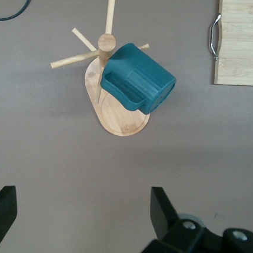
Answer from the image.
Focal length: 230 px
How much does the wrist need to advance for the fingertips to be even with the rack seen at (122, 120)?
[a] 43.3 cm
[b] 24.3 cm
a
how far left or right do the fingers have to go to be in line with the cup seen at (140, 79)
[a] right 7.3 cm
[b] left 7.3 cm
a
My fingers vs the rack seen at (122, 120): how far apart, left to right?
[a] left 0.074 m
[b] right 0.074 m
b
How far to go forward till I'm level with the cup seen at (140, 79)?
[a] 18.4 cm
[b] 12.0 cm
a
